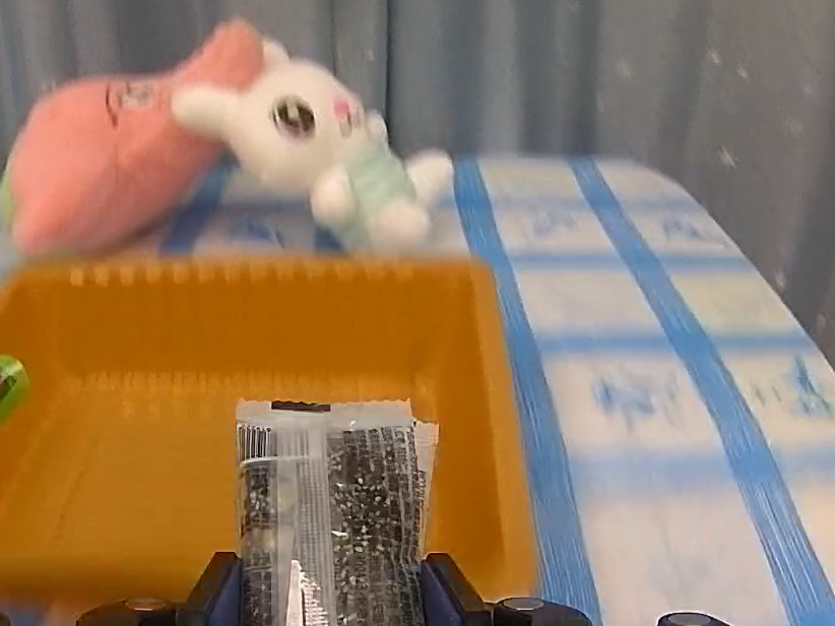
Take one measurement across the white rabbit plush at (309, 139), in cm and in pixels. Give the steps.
Physical span ~ 15.4 cm
Opposite edges: (241, 91), (430, 225)
Span in pixels = sqrt((430 - 241)**2 + (225 - 91)**2) = 232 px
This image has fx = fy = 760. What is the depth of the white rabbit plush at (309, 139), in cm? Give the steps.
Depth = focal length * physical span / span in pixels = 760 * 15.4 / 232 = 50.4 cm
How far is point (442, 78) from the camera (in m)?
0.69
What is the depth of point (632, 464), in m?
0.36
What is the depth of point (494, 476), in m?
0.27
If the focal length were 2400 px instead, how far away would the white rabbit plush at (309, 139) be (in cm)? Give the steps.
Depth = focal length * physical span / span in pixels = 2400 * 15.4 / 232 = 159.3 cm
